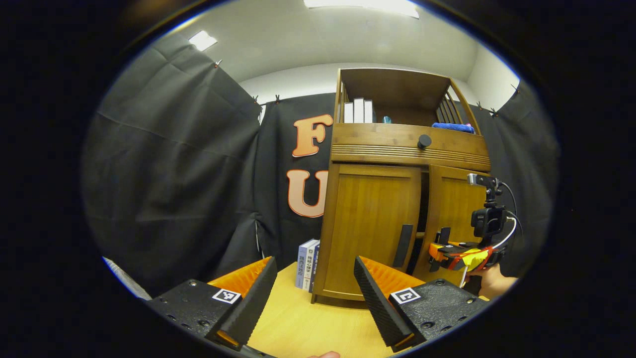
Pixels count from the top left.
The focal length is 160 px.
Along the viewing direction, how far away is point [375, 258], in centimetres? 39.9 cm
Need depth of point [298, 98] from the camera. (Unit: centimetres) 112.2 cm
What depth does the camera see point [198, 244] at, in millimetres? 588 mm
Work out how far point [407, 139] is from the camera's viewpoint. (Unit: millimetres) 419 mm
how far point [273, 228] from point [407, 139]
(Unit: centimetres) 99.3 cm
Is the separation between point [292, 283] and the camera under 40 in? Yes
